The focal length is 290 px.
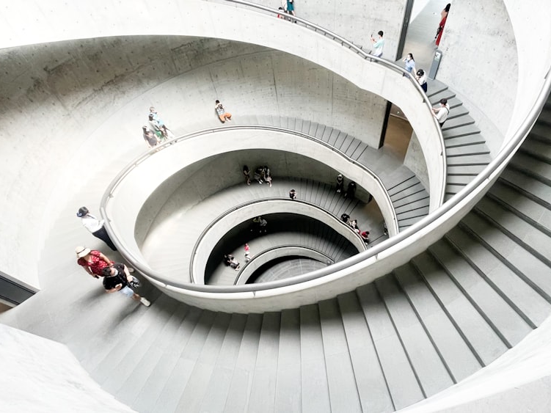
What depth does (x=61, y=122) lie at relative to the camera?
916cm

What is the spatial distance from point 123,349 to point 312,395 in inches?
140

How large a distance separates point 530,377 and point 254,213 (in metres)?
13.8

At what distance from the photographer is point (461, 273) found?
4002 millimetres

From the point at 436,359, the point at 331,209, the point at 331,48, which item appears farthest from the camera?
the point at 331,209

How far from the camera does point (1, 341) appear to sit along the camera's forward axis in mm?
4071

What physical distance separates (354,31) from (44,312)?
11.8 meters

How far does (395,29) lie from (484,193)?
7778 mm

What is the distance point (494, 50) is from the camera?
23.9ft

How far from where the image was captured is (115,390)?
204 inches

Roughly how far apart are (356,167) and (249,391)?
9.17 m

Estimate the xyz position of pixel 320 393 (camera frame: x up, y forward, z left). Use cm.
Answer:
(-264, 411, -67)

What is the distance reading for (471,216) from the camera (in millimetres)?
4432

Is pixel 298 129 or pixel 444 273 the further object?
pixel 298 129

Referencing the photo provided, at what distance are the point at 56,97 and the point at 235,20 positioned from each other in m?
5.64

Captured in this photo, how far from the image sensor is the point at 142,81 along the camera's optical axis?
35.5 ft

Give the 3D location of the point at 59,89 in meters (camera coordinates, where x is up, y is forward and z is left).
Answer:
(3.23, 8.99, 5.86)

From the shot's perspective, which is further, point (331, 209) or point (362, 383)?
point (331, 209)

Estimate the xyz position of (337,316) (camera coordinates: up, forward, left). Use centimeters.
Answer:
(-179, 470, -103)

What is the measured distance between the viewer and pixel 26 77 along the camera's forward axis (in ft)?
27.0

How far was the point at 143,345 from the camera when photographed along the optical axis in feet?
18.6

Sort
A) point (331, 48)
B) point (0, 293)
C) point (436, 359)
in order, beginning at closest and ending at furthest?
point (436, 359) → point (0, 293) → point (331, 48)

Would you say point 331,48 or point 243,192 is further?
point 243,192
